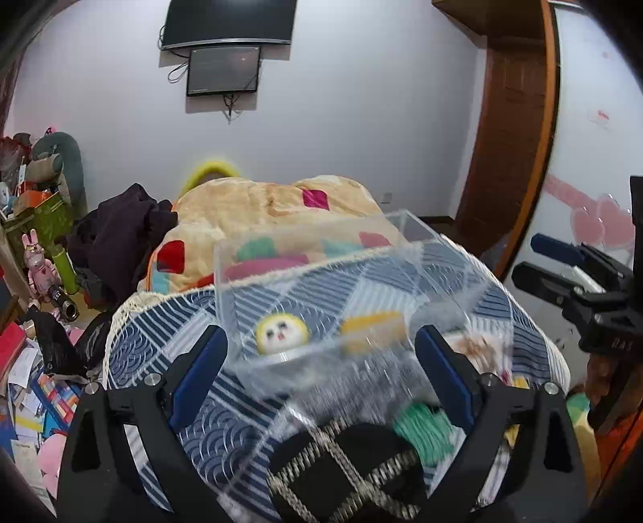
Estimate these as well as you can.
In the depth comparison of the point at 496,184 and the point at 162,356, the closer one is the point at 162,356.
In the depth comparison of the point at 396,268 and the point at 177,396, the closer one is the point at 177,396.
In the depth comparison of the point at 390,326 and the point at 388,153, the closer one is the point at 390,326.
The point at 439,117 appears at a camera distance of 164 cm.
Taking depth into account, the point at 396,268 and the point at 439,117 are 196 cm apart.
